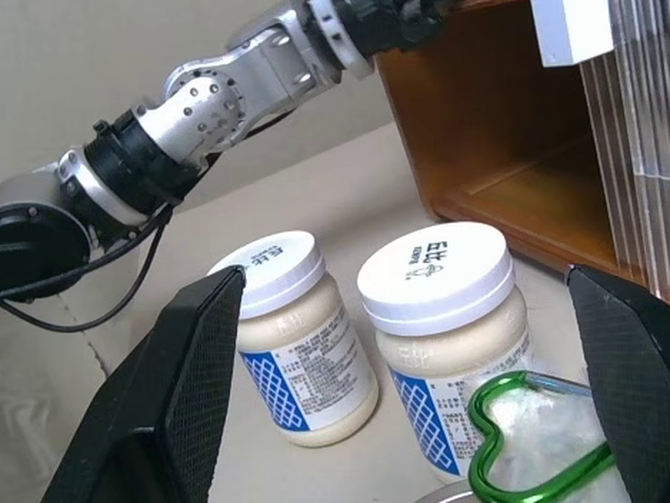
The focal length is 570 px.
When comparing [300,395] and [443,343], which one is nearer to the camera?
[443,343]

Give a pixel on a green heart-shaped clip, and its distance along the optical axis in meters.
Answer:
(525, 440), 0.119 meters

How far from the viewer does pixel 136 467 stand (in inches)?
2.74

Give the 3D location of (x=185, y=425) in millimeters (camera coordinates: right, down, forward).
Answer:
(-20, 23, 75)

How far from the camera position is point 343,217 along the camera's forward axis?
513 mm

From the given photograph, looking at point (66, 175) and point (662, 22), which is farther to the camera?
point (66, 175)

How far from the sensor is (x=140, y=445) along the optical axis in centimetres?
6.9

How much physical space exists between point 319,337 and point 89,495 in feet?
0.622

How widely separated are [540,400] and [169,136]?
0.897ft

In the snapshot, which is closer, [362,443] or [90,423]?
[90,423]

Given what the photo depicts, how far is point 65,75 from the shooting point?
0.881m

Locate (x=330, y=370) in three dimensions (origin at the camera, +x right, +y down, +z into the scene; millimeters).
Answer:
(-2, 55, 256)

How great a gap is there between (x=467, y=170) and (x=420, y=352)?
0.834 feet

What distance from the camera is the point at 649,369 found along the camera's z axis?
7.6cm

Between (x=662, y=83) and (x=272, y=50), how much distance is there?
0.211 metres

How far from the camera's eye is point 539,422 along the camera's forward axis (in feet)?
0.393

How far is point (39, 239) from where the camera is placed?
1.078ft

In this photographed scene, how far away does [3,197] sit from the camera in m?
0.328
